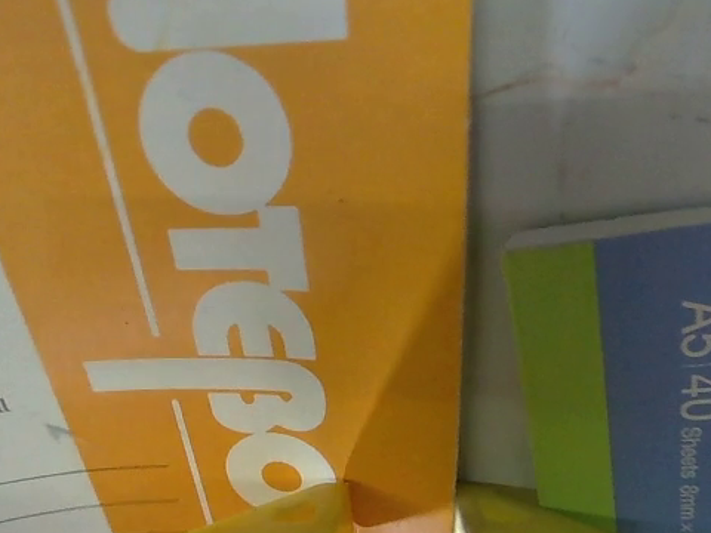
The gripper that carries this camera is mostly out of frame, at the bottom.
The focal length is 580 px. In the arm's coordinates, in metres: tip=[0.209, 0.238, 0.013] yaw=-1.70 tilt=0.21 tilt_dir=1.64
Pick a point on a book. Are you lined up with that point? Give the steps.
Book: at (693, 341)
Spot straight below the gripper: (400, 512)
Gap right in the image ≈ 0.034 m
Gap up in the image ≈ 0.040 m
Image right, in the arm's axes = (cos(yaw), sin(yaw)) = (cos(-1.70), sin(-1.70)) = (-0.129, -0.992)
Image up, in the arm's axes = (-sin(yaw), cos(yaw)) = (0.992, -0.129)
Move = gap right × image right + gap up × image up = 0.034 × (-0.129, -0.992) + 0.040 × (0.992, -0.129) = (0.035, -0.039) m
New position = tip + move = (0.209, 0.238) + (0.035, -0.039) = (0.244, 0.199) m
Distance to move = √(0.035² + (-0.039)²) = 0.052 m
Lined up (within 0.02 m)? 0.052 ≥ 0.02, so no
